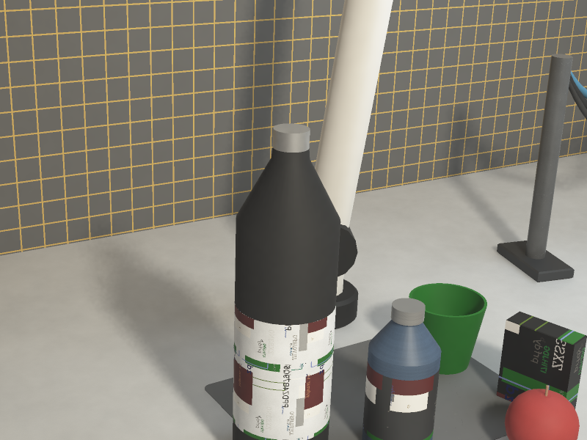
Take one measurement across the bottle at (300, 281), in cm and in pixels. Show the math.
Actual size ≈ 8.6 cm
Edge pixels: (234, 281), (336, 282)
Apparent size = sqrt((336 - 234)^2 + (282 - 281)^2) = 102 px
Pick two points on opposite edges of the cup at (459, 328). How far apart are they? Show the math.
Actual size ≈ 8.8 cm
Edge pixels: (441, 283), (470, 356)
Apparent size = sqrt((470 - 441)^2 + (356 - 283)^2) = 79 px
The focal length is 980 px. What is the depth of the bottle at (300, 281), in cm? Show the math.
Depth = focal length * actual size / apparent size = 980 * 8.6 / 102 = 82.6 cm
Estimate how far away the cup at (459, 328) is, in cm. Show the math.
Depth = focal length * actual size / apparent size = 980 * 8.8 / 79 = 109.2 cm
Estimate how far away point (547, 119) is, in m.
1.255
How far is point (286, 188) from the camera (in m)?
0.787
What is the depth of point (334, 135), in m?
1.074
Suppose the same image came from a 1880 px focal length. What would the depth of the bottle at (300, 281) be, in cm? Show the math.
Depth = focal length * actual size / apparent size = 1880 * 8.6 / 102 = 158.5 cm
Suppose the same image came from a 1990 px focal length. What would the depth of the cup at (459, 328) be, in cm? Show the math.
Depth = focal length * actual size / apparent size = 1990 * 8.8 / 79 = 221.7 cm
